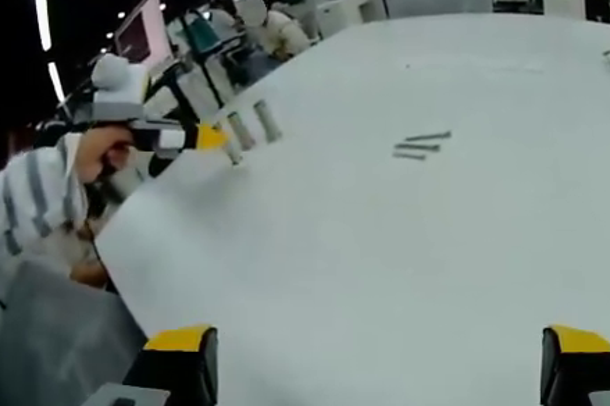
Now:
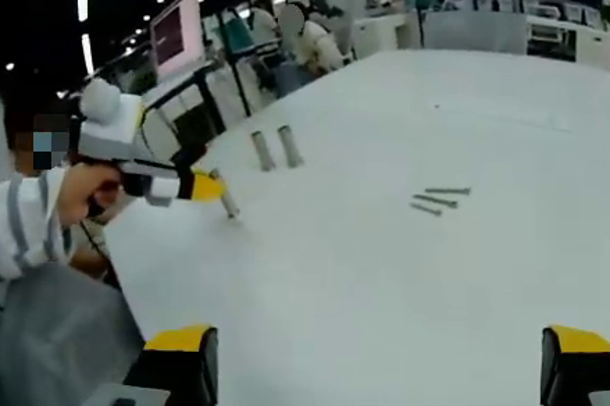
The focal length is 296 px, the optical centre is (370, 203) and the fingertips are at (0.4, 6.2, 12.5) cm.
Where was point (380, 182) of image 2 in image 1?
[360, 139]
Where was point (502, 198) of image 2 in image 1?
[483, 138]
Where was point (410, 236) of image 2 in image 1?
[396, 183]
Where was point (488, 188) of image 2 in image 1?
[468, 133]
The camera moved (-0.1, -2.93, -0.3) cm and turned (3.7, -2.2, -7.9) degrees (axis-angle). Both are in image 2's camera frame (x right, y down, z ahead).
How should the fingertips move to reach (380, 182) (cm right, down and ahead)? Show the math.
In image 1: (360, 139)
Lens distortion: small
With the camera's turn undone = (360, 139) rotated by (-3.7, 2.2, 7.9) degrees = (379, 159)
Shift in y = 159 - 182 = -23 px
Pixels from centre = 159 - 203 = -44 px
Depth = (focal length · move down - pixels from centre · move ahead) / shift = (296 · (-2.93) - (-44) · (-0.3)) / (-23) = (-867.28 - 13.2) / (-23) = -880.48 / (-23) = 38.3 cm
Right of the camera ≈ 1.2 cm
Down from the camera ≈ -2.6 cm
From the fingertips = (right, down, depth) - fingertips = (1.2, -2.6, 38.3) - (0.4, 6.2, 12.5) = (0.8, -8.8, 25.8) cm
Between the fingers? no
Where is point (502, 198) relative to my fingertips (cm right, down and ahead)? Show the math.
In image 1: (483, 138)
Lens distortion: too large to triangulate
Depth by eye ≈ 31.0 cm
Right of the camera ≈ 14.8 cm
Down from the camera ≈ -0.6 cm
From the fingertips = (right, down, depth) - fingertips = (14.8, -0.6, 31.0) - (0.4, 6.2, 12.5) = (14.4, -6.8, 18.5) cm
Between the fingers? no
